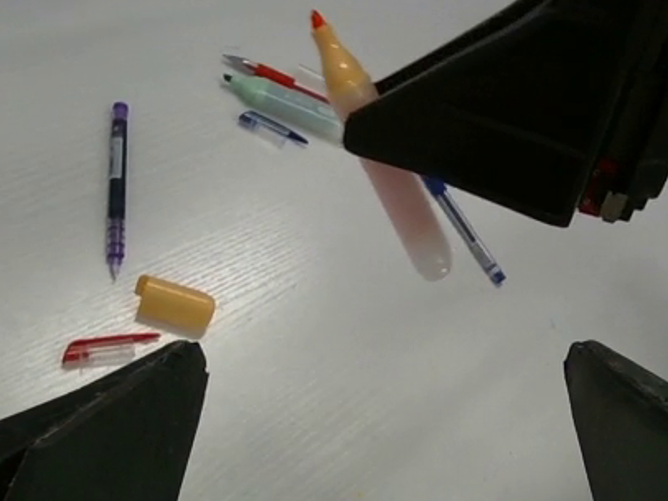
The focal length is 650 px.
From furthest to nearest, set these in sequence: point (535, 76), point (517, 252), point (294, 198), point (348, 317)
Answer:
point (517, 252) → point (294, 198) → point (348, 317) → point (535, 76)

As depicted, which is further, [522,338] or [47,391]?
[522,338]

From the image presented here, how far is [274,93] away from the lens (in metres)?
0.487

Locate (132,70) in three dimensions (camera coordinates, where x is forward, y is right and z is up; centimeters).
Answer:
(45.8, -13.4, 12.1)

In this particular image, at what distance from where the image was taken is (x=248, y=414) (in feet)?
1.237

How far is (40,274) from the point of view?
0.373 m

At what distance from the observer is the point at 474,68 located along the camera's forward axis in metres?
0.193

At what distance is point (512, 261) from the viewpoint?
507 mm

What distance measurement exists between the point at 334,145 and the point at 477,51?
0.305 meters

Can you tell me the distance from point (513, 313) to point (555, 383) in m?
0.061

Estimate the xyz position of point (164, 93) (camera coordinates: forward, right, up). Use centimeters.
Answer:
(45.8, -11.4, 10.6)

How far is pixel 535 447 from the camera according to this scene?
1.428 ft

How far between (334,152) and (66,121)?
0.178m

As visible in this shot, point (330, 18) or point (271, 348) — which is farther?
point (330, 18)

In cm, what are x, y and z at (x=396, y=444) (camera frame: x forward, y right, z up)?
(40.0, 4.0, -12.2)

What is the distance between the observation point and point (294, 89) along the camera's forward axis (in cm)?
50.2

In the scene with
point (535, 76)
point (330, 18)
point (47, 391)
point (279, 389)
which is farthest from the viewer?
point (330, 18)

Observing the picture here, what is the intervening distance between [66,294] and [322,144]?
0.209 meters

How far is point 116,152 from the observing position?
417 mm

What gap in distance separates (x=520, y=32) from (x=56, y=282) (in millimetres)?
292

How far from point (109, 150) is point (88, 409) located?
1.132 feet

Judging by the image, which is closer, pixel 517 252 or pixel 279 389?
pixel 279 389

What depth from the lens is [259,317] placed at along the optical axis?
0.408m
